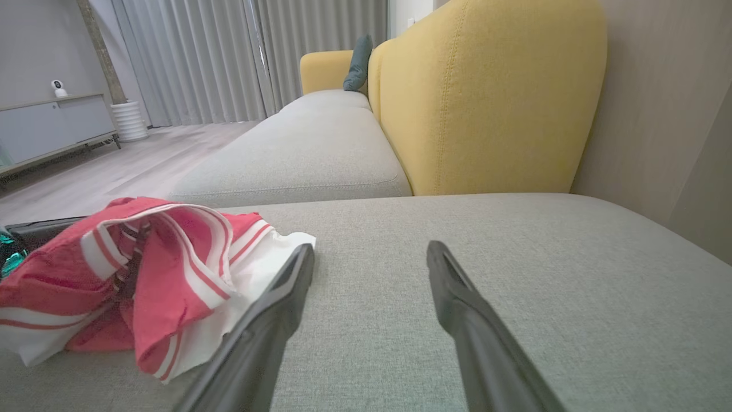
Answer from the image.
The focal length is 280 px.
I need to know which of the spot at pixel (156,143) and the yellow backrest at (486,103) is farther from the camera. spot at pixel (156,143)
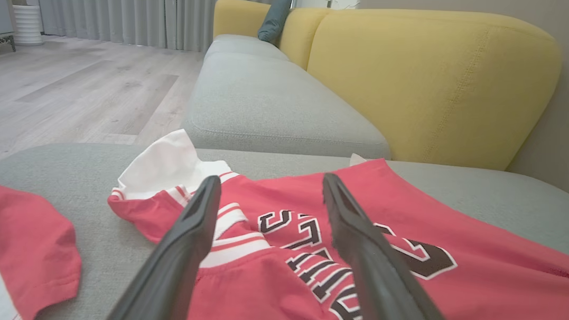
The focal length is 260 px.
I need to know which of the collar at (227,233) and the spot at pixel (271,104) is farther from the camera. spot at pixel (271,104)
